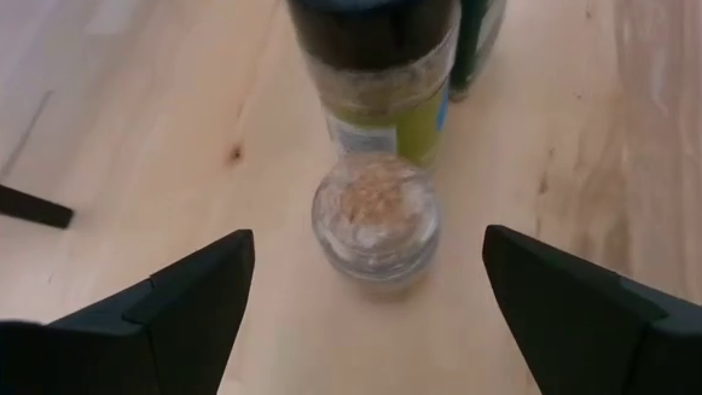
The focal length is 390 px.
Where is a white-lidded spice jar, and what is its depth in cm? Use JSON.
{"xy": [376, 209], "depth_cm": 10.8}
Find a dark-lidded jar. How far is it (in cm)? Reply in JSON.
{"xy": [373, 7], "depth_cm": 8.3}
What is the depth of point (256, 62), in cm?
22.0
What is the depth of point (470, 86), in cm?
18.1
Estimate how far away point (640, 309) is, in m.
0.061
